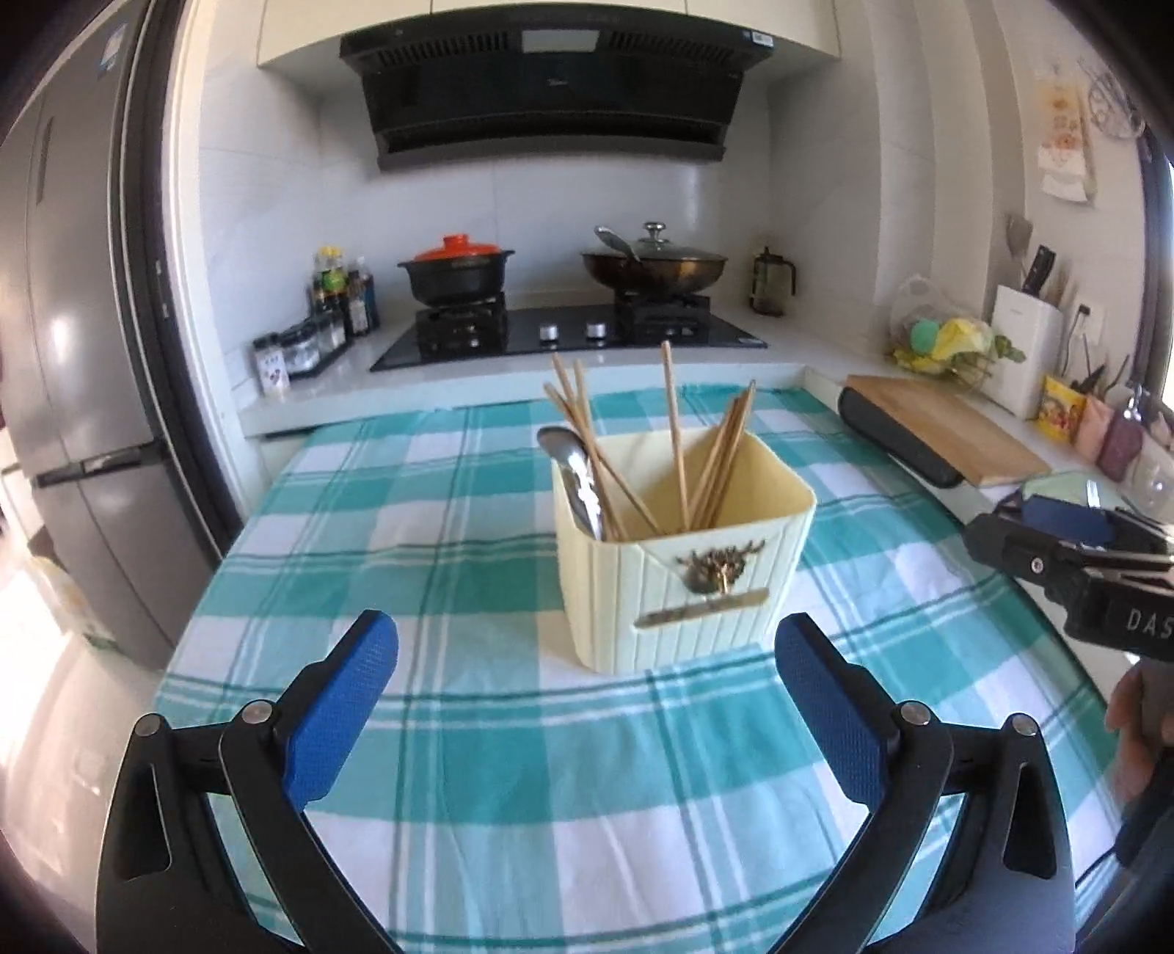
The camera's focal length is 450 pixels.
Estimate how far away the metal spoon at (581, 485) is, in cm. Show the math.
True span ≈ 8.3 cm
Edge pixels: (553, 426), (603, 531)
Apparent span = √((603 - 553)² + (531 - 426)²) = 116 px
Distance = focal length · true span / apparent span = 450 · 8.3 / 116 = 32.2 cm
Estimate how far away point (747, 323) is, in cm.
100.2
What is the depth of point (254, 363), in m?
0.679
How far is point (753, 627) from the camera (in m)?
0.305
